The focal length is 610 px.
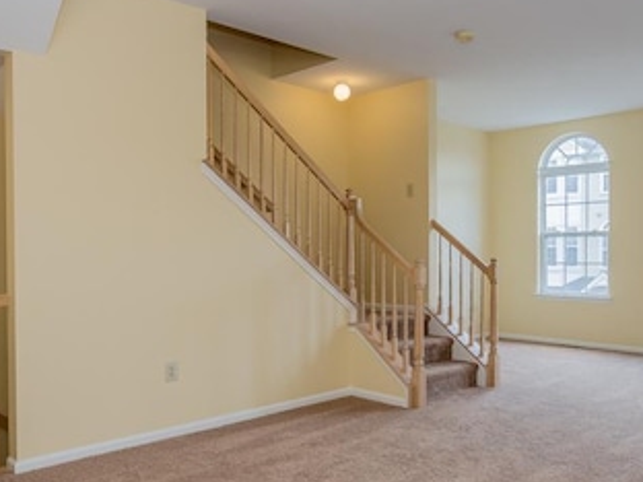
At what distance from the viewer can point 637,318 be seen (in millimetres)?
7037

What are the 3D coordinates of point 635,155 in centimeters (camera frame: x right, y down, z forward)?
(360, -98, 705)

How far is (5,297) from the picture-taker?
132 inches

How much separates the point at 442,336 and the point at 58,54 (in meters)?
3.87

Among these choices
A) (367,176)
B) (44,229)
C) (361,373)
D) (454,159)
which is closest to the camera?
(44,229)

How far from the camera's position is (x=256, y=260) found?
4367mm

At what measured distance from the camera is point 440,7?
13.3 feet

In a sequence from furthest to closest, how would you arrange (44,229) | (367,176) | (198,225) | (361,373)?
(367,176) > (361,373) > (198,225) > (44,229)

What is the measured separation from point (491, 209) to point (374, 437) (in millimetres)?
5131

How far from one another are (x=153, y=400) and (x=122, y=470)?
1.91 ft

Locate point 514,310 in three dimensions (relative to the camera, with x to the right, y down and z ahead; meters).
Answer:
(2.55, 0.91, 8.11)

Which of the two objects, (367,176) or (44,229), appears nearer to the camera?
(44,229)

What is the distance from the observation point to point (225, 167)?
4.82 m

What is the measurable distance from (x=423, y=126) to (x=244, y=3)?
244cm

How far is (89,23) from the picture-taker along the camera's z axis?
3.57 meters

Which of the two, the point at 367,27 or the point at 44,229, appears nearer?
the point at 44,229

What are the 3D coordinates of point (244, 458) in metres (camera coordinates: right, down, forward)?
(-0.44, 1.24, 3.47)

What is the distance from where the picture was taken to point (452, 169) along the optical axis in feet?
25.3

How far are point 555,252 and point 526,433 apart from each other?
173 inches

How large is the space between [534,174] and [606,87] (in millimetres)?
1919

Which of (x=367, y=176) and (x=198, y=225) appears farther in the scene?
(x=367, y=176)

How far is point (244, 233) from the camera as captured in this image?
4.30 meters

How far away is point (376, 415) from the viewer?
4.36 metres
